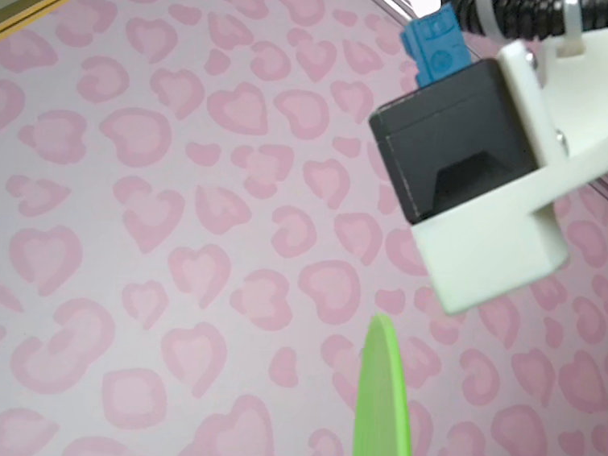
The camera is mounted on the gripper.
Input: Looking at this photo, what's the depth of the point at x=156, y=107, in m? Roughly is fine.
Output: 0.66
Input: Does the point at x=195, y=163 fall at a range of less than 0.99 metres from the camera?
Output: Yep
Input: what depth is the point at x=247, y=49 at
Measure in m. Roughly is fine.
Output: 0.72
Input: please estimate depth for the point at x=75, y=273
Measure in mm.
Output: 558
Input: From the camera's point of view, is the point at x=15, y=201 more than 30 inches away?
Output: Nope
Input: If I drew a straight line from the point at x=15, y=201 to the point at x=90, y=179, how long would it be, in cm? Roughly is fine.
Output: 7
